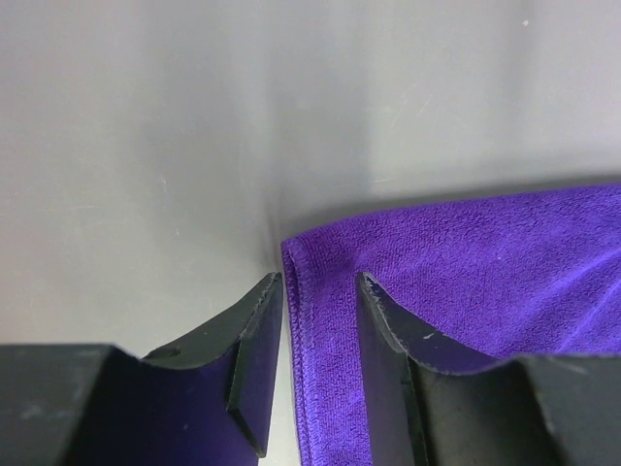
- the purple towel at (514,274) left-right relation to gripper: Right
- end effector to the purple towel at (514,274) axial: 0.017 m
